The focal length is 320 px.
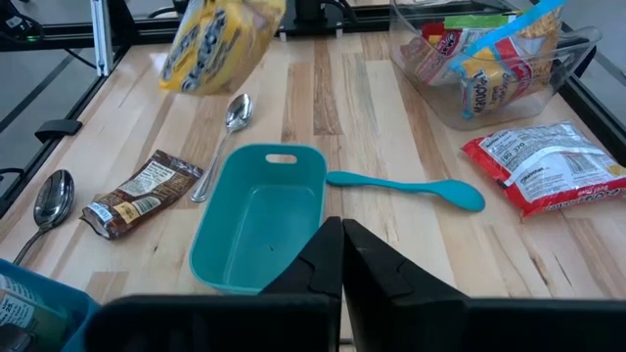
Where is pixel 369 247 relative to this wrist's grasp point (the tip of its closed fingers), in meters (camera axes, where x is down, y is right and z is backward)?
(-0.001, 0.004, 0.030)

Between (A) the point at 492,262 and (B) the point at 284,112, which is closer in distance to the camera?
(A) the point at 492,262

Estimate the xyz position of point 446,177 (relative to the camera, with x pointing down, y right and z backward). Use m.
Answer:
(0.000, 0.157, -0.372)

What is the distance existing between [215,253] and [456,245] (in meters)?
0.233

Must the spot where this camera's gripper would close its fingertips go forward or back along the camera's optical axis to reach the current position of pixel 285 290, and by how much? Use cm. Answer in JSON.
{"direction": "back", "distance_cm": 5.0}

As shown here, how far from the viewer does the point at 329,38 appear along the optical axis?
1.990ft

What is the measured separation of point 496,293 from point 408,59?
13.79 inches

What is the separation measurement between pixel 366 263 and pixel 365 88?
45.6 cm

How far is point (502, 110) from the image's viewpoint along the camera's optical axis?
16.25 inches

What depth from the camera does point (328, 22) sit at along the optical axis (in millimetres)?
602

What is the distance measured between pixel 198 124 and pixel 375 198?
27.5 centimetres

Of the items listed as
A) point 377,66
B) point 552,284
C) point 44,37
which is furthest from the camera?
point 44,37

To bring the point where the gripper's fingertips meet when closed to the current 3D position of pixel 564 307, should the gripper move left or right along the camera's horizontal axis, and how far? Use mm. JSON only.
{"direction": "right", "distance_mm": 17}

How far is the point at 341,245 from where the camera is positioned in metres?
0.081

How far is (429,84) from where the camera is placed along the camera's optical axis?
0.438 m

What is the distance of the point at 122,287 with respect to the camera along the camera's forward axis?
0.998 ft

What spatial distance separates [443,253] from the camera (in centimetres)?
31.0

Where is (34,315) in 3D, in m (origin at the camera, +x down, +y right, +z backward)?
(0.104, -0.210, -0.238)

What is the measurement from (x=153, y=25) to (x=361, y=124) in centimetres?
49.7

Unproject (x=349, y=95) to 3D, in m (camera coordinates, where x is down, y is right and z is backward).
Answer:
(-0.126, 0.057, -0.485)

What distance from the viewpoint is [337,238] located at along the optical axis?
85 millimetres

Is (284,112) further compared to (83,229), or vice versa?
(284,112)

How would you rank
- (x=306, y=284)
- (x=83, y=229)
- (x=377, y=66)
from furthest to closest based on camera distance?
1. (x=377, y=66)
2. (x=83, y=229)
3. (x=306, y=284)

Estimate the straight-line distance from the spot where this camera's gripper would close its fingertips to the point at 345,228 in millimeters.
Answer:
16

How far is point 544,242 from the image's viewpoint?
12.26 inches

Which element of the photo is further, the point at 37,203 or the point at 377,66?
the point at 377,66

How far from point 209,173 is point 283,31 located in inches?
13.59
